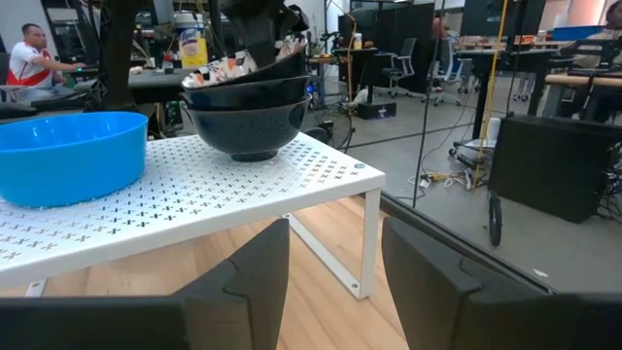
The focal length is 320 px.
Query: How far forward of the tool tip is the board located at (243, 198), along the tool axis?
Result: 11 centimeters
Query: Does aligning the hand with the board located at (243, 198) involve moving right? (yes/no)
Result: no
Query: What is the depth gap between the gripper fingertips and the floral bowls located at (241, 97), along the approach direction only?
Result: 16 centimeters
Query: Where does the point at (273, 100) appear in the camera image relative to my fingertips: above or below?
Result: above
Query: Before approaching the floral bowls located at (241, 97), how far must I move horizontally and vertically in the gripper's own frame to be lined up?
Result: 6 centimeters left and 3 centimeters up
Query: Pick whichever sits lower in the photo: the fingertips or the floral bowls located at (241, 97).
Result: the fingertips
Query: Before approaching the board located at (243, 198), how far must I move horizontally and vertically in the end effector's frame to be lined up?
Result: 6 centimeters left and 4 centimeters down
